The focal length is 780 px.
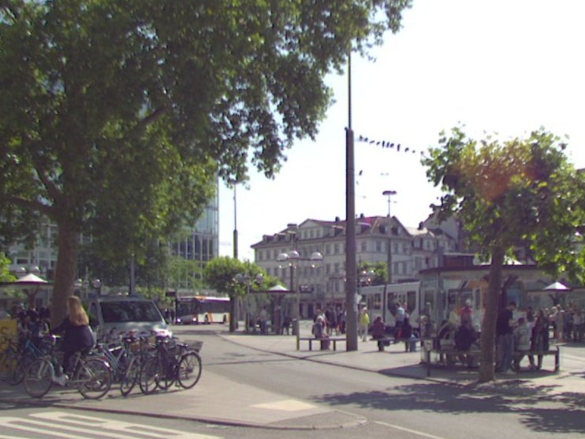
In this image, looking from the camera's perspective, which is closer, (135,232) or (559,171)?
(559,171)

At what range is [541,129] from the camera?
1674cm

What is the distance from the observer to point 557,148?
1673cm

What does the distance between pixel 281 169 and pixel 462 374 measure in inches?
480

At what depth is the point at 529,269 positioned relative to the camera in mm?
20107

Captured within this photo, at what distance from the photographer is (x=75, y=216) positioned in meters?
25.0

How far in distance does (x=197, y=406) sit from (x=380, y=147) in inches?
735

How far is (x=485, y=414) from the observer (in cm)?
1226

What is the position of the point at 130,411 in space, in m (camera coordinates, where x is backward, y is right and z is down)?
(-12.30, -2.57, 2.96)

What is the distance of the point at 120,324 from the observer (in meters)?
19.6

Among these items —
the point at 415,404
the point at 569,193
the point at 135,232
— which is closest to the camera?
the point at 415,404

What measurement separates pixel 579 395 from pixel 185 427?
8117mm

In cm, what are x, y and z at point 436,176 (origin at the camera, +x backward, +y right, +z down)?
(-1816, 335, -94)

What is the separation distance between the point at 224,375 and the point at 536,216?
8.56 meters

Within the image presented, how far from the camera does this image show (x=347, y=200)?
29357 millimetres

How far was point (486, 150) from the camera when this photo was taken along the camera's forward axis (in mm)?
16835

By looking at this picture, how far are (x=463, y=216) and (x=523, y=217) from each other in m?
1.69

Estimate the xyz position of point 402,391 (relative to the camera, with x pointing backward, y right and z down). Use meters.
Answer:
(-15.97, 2.30, 3.48)

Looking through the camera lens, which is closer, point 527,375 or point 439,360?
point 527,375

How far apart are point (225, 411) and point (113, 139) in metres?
14.5

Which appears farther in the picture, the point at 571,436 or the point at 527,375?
the point at 527,375

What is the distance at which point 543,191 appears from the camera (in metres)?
16.9

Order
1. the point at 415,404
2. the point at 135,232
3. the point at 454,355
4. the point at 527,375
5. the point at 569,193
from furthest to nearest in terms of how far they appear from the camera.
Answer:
the point at 135,232 → the point at 454,355 → the point at 527,375 → the point at 569,193 → the point at 415,404
